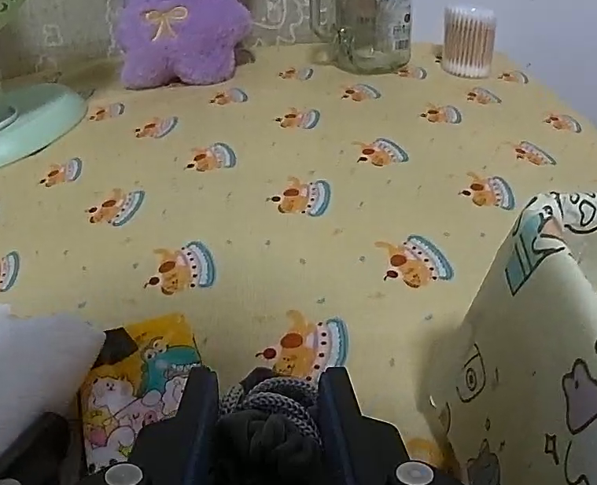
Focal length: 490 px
- the spot at pixel <449, 393> depth (from camera): 5.8 inches.
- additional distance the spot at pixel <471, 387> beyond the spot at pixel <158, 464>: 2.0 inches.
- camera-to-spot at pixel <451, 14> distance: 17.4 inches.
- measured depth of the spot at pixel <37, 209>: 11.7 inches.
- lens-to-spot at pixel <159, 352> distance: 6.6 inches.
- depth at the spot at pixel <532, 49>: 22.7 inches.
